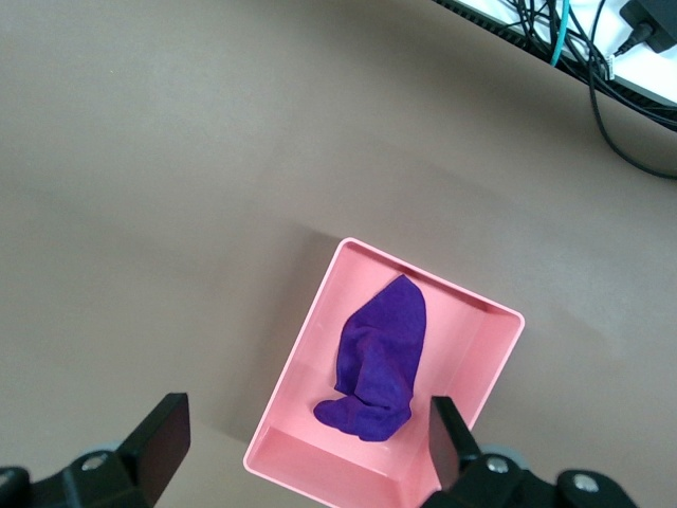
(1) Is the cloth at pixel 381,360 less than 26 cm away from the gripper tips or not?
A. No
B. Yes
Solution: A
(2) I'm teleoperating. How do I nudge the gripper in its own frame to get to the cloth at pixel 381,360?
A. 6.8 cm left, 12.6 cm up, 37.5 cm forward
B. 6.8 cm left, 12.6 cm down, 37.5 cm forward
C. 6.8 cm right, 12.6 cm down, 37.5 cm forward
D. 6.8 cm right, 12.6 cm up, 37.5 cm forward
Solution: C
